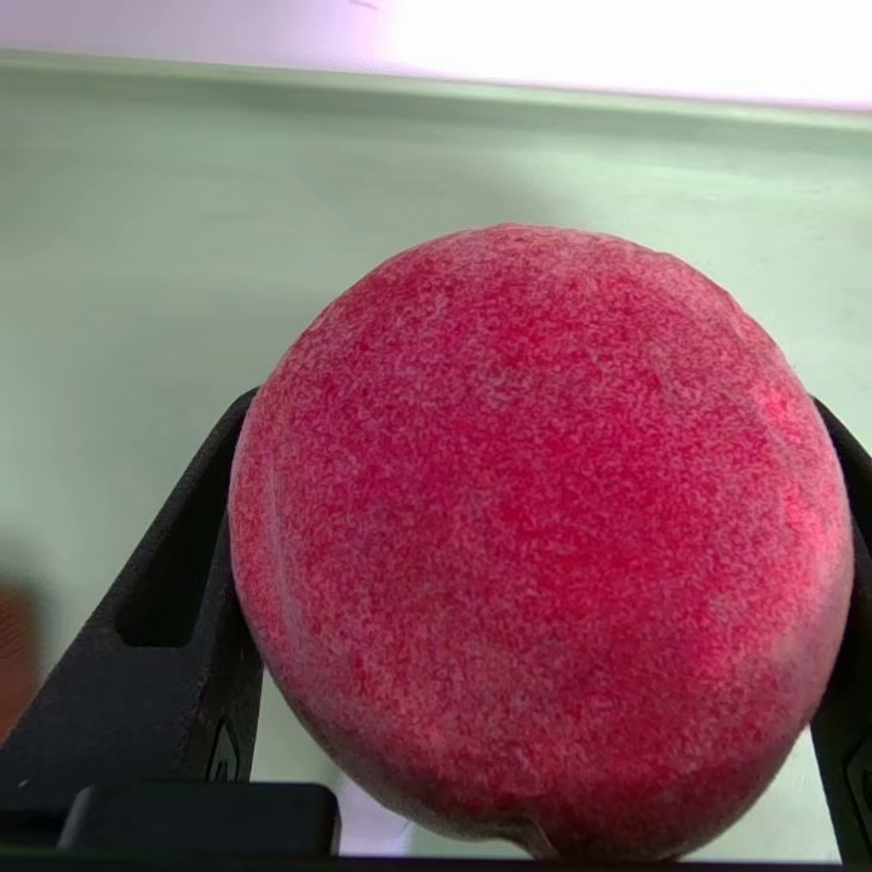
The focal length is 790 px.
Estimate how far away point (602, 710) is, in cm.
6.7
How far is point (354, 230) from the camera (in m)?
0.16
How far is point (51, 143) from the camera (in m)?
0.16
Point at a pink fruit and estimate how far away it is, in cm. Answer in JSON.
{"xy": [543, 528], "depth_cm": 7.2}
